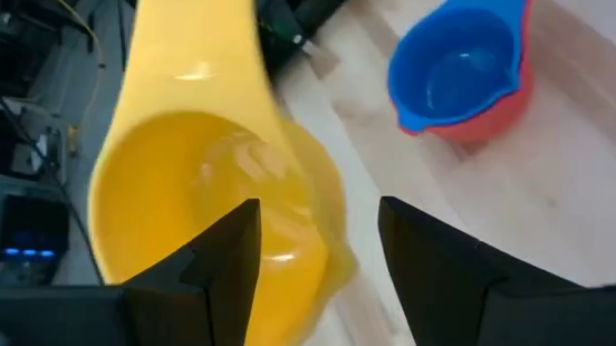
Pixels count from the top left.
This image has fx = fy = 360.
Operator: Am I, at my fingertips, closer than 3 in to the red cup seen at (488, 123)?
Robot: No.
